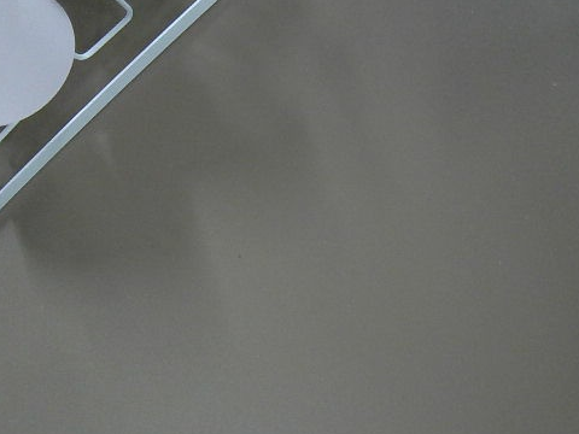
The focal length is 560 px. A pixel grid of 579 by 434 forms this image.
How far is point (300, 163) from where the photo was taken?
13.42 inches

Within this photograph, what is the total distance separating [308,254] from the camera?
13.31 inches

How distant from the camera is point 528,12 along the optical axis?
12.92 inches

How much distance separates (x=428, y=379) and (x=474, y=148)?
13.9 cm

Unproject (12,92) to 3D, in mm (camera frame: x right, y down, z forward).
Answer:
(-124, -56, 260)

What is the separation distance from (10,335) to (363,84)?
26.9 cm

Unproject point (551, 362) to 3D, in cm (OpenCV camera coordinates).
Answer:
(15.3, 8.5, 31.8)

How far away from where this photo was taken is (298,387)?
1.100 ft

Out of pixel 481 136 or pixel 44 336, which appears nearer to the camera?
pixel 481 136

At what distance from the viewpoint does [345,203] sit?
337 mm

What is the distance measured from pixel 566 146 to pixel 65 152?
30.4 cm

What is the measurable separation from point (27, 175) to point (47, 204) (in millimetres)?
21

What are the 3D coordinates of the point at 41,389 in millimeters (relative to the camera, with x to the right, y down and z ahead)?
(-154, 108, 355)

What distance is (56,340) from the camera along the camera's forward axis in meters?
0.355

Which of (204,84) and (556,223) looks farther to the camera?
(204,84)

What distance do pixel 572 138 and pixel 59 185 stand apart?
1.024 ft

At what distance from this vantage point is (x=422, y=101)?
334mm

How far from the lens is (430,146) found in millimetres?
332

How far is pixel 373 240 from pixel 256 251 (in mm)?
71

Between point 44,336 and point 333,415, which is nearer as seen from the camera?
point 333,415

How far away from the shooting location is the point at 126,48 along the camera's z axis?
35.5 cm
